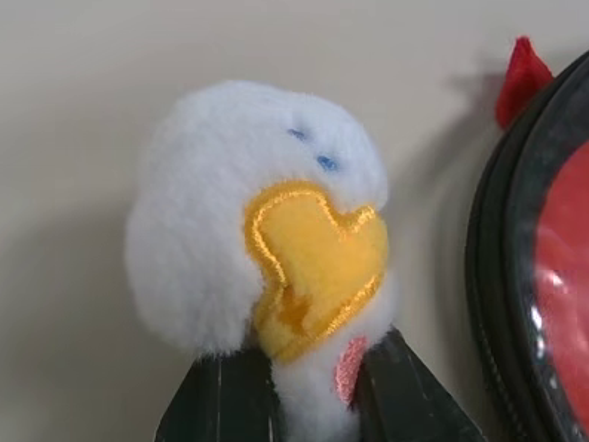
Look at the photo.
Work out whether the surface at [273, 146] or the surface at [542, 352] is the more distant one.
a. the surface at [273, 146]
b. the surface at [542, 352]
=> b. the surface at [542, 352]
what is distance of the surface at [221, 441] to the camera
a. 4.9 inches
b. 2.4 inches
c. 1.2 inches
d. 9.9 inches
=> b. 2.4 inches
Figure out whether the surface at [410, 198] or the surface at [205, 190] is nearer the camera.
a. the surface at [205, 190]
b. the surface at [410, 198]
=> a. the surface at [205, 190]
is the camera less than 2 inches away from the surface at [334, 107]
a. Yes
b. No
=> b. No
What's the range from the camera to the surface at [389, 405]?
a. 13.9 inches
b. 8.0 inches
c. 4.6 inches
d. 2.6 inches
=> d. 2.6 inches
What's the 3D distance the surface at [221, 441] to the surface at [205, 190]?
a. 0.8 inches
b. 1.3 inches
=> b. 1.3 inches
